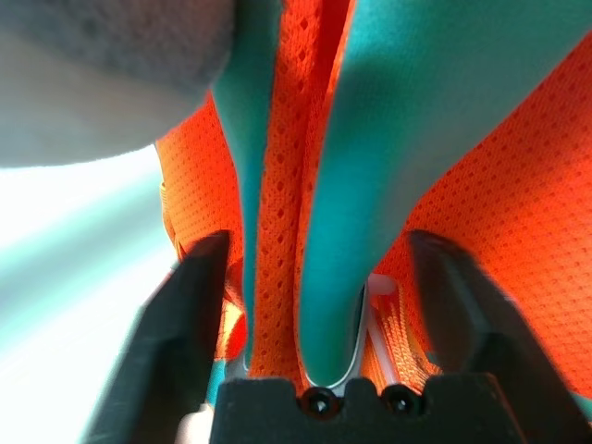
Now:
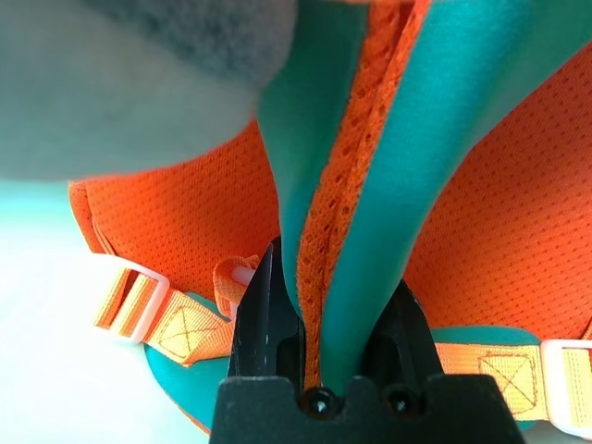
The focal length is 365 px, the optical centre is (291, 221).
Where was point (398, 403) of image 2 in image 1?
on the gripper
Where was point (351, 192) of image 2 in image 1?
moved
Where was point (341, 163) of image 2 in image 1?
moved
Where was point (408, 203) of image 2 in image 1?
moved
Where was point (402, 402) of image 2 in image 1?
on the gripper
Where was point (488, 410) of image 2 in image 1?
on the gripper
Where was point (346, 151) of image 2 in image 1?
moved
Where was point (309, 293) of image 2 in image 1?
moved
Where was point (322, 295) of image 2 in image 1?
moved
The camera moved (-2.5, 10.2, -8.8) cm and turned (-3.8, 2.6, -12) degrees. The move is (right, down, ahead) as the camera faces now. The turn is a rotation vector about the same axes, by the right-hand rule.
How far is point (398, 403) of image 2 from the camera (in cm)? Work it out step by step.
Match in image 1: it moves with the camera, so can't triangulate
Estimated depth ≈ 6.3 cm
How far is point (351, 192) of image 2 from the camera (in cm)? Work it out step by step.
Match in image 1: it moved, so can't triangulate
Estimated depth ≈ 6.9 cm
